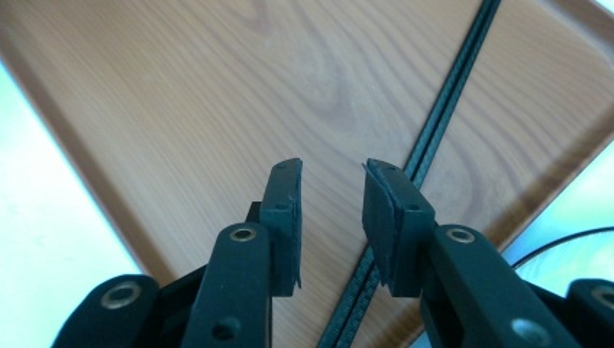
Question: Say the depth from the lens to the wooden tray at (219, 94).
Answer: About 0.171 meters.

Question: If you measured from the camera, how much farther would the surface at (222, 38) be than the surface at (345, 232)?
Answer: About 0.029 meters.

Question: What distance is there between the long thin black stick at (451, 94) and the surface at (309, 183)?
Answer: About 0.089 meters.

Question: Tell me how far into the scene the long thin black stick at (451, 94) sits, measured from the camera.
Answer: About 0.167 meters.

